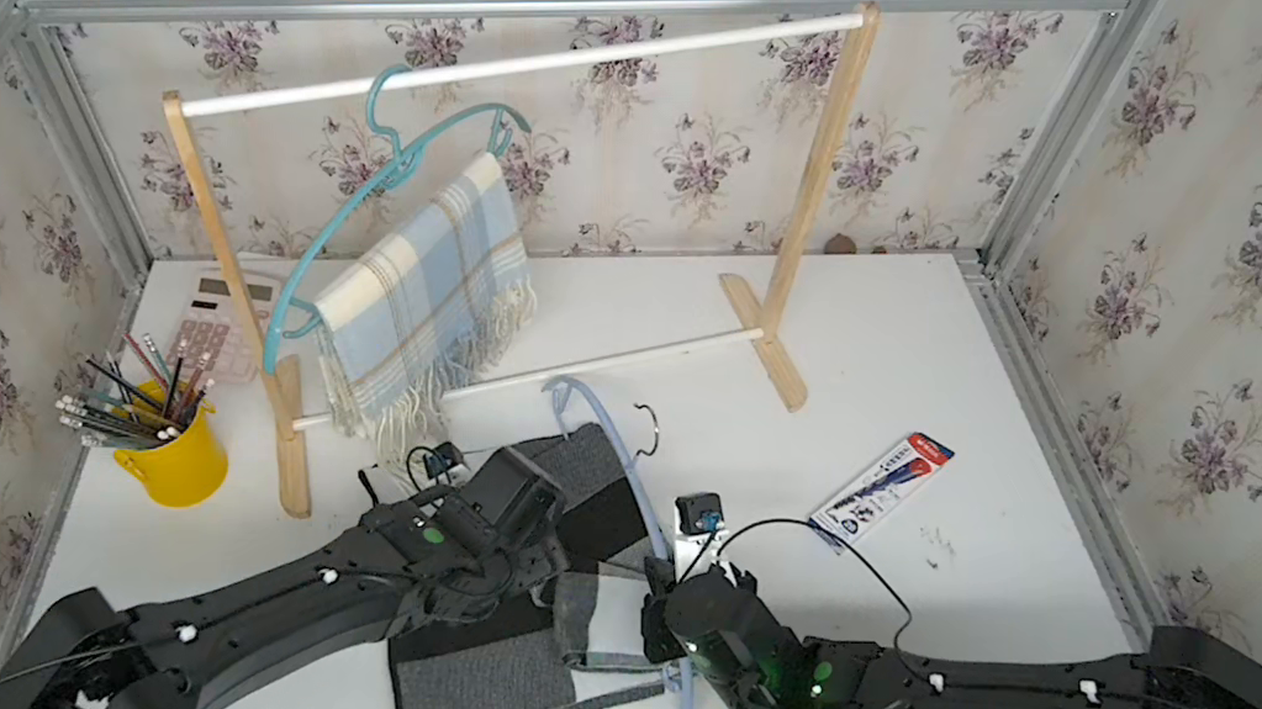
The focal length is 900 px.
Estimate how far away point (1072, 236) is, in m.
1.12
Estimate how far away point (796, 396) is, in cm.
107.7
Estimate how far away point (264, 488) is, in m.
1.00
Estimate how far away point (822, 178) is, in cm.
91.8
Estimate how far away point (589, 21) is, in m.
1.03
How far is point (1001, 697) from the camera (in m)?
0.53
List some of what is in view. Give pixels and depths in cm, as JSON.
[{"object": "blue cream plaid scarf", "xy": [436, 315], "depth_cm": 91.5}, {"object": "red white blister package", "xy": [918, 458], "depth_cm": 101.0}, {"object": "yellow pen cup", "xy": [186, 469], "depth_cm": 92.6}, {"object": "wooden clothes rack", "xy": [771, 336], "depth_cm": 112.9}]
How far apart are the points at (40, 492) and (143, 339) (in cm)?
22.0
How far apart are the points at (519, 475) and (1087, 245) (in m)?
0.83
